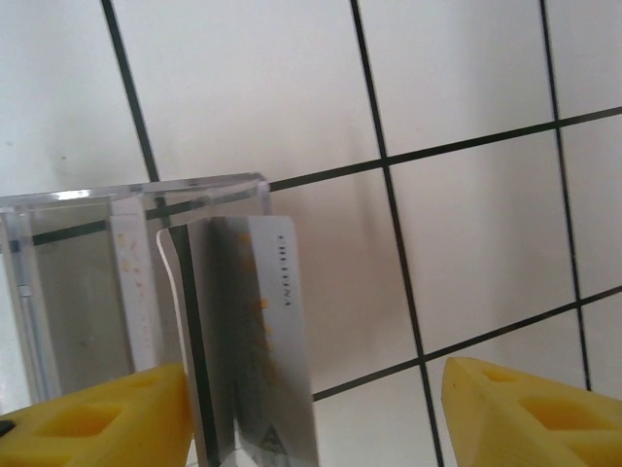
distance from the spot at pixel (329, 17) to the spot at pixel (130, 386)?
1: 16.1cm
2: 56.6cm
3: 30.2cm
-> 1
Estimate how far from the lens the spot at pixel (416, 178) is.
1: 4.1cm
2: 8.7cm
3: 18.4cm
-> 3
Is distance camera to the spot at pixel (369, 269) smaller than 10cm?
1: No
2: Yes
-> 1
